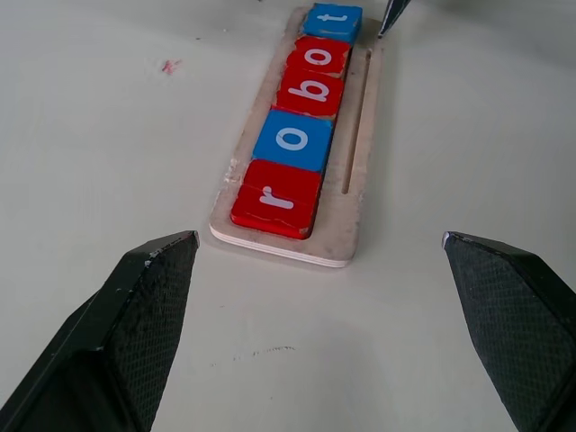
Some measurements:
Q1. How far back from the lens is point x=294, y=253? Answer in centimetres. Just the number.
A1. 13.5

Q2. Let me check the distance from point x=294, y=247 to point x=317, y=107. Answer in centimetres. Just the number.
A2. 7.1

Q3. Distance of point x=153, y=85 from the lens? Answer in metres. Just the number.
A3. 0.174

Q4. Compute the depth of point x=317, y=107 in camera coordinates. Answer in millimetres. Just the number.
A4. 166

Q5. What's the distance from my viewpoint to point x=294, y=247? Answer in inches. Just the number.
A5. 5.3

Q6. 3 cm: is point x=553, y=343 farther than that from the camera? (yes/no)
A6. yes

